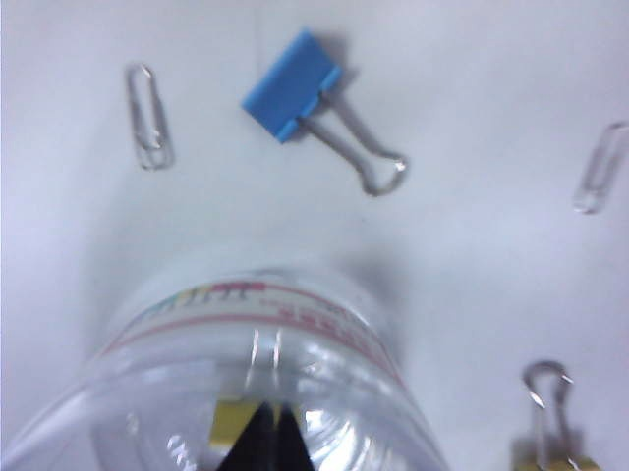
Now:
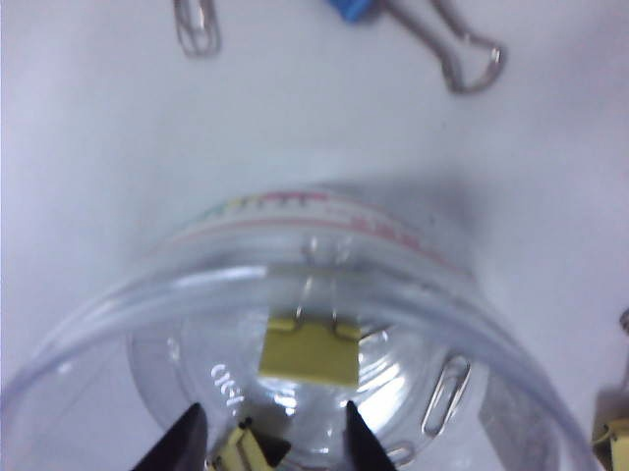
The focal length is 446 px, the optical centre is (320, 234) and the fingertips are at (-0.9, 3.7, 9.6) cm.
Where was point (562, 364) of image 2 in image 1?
[478, 416]
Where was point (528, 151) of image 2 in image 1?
[433, 239]
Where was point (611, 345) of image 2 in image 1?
[518, 399]
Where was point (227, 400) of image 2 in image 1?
[183, 468]
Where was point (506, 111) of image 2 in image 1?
[413, 208]
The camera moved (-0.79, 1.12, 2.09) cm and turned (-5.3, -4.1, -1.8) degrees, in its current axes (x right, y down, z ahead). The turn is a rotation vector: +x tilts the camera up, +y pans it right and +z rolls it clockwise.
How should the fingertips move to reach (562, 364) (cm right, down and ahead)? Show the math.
Same point in image 1: (478, 416)
Lens distortion: small
Corrected for the turn = (478, 416) rotated by (5.3, 4.1, 1.8) degrees = (504, 379)
Parallax in x = 504 - 562 = -58 px
Pixels from centre = 504 - 320 = 184 px
Depth = (focal length * move right - pixels from centre * move ahead) / parallax = (446 * (-0.79) - 184 * 2.09) / (-58) = (-352.34 - 384.56) / (-58) = -736.9 / (-58) = 12.7 cm
Right of the camera = (x - centre x) * depth / focal length = (562 - 320) * 12.7 / 446 = 6.9 cm
Down from the camera = (y - centre y) * depth / focal length = (364 - 234) * 12.7 / 446 = 3.7 cm
Offset = (right, down, depth) - fingertips = (6.9, 3.7, 12.7) - (-0.9, 3.7, 9.6) = (7.8, 0.0, 3.1) cm
Would the fingertips close on that exact spot? no
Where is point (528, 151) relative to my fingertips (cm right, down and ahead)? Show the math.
Same point in image 1: (433, 239)
Lens distortion: small
Corrected for the turn = (433, 239) rotated by (5.3, 4.1, 1.8) degrees = (468, 201)
Parallax in x = 468 - 528 = -60 px
Pixels from centre = 468 - 320 = 148 px
Depth = (focal length * move right - pixels from centre * move ahead) / parallax = (446 * (-0.79) - 148 * 2.09) / (-60) = (-352.34 - 309.32) / (-60) = -661.66 / (-60) = 11.0 cm
Right of the camera = (x - centre x) * depth / focal length = (528 - 320) * 11.0 / 446 = 5.1 cm
Down from the camera = (y - centre y) * depth / focal length = (151 - 234) * 11.0 / 446 = -2.0 cm
Offset = (right, down, depth) - fingertips = (5.1, -2.0, 11.0) - (-0.9, 3.7, 9.6) = (6.0, -5.7, 1.4) cm
Would the fingertips close on that exact spot? no
